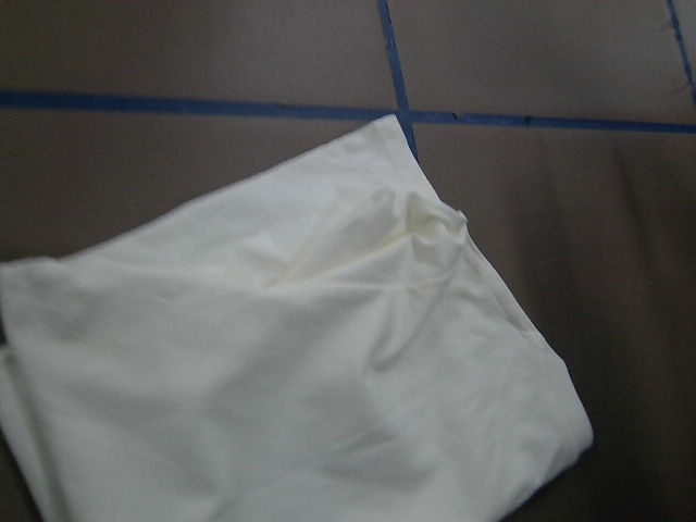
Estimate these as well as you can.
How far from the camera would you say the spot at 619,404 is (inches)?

Looks like 17.0 in.

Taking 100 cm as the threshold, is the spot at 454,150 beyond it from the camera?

No.

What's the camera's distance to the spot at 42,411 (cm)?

24.2 cm.

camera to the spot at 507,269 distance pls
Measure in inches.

16.0 in or so.

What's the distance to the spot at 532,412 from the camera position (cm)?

Estimated at 36.9 cm.

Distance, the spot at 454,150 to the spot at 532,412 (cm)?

Looks like 20.9 cm.

